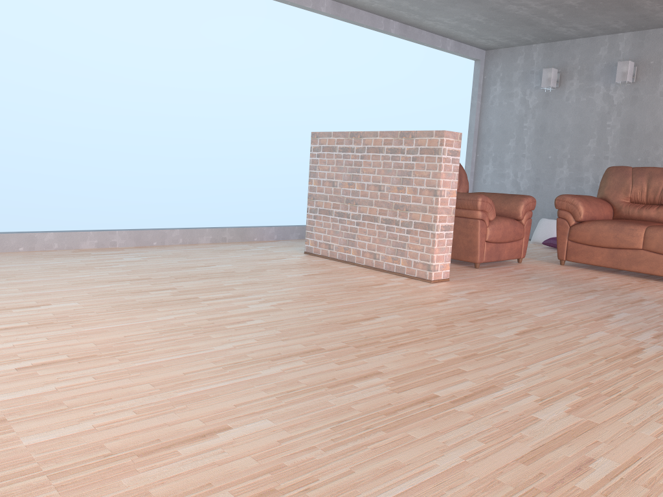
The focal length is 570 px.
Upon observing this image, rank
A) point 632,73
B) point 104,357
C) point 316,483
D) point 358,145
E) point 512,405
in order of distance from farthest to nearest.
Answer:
point 632,73 → point 358,145 → point 104,357 → point 512,405 → point 316,483

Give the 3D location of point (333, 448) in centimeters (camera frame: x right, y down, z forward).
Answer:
(1, 54, 155)

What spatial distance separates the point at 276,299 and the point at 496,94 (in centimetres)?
561

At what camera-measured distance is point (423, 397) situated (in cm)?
194

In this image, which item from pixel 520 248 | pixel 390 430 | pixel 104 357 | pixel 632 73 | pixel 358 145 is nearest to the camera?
pixel 390 430

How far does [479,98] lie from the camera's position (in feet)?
25.7

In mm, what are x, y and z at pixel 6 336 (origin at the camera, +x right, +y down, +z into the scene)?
(-1308, 355, 2308)

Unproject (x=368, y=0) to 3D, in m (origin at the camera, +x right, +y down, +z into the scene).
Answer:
(0.37, -2.52, 5.82)

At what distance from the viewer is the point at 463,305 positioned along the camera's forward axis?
338 cm

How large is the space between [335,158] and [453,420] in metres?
3.23

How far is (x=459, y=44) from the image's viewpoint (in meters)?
7.38

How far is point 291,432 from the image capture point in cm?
163

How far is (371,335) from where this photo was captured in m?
2.65

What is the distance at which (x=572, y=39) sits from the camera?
6884mm

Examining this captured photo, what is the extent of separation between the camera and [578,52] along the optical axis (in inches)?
269

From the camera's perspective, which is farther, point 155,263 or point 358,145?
point 358,145

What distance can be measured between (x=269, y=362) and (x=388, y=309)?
1117mm

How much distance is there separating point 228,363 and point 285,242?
3571mm

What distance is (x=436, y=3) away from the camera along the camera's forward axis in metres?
5.79

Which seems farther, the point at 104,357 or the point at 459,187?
the point at 459,187

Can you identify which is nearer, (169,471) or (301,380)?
(169,471)

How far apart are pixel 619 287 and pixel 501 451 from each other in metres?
3.23

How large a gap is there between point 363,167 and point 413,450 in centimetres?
314
